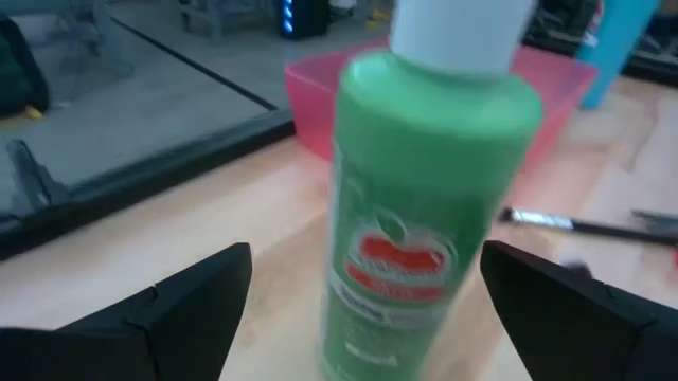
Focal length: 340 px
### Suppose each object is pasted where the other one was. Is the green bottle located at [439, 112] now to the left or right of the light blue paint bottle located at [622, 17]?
right

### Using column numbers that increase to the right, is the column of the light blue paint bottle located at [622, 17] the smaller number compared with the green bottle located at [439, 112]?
no

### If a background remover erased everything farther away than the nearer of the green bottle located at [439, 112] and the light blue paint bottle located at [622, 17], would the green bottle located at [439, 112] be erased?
no

